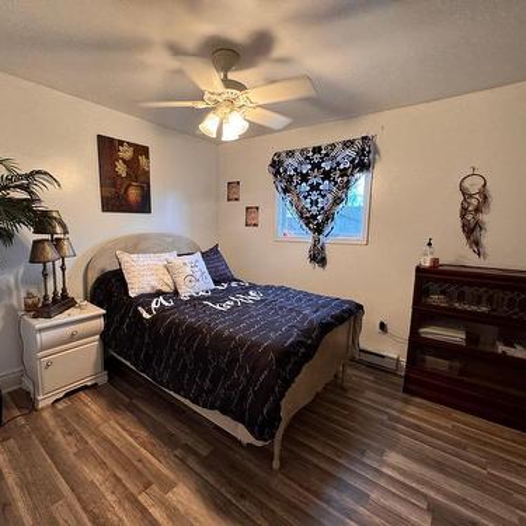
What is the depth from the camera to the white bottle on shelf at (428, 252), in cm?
236.1
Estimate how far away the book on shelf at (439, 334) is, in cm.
227.5
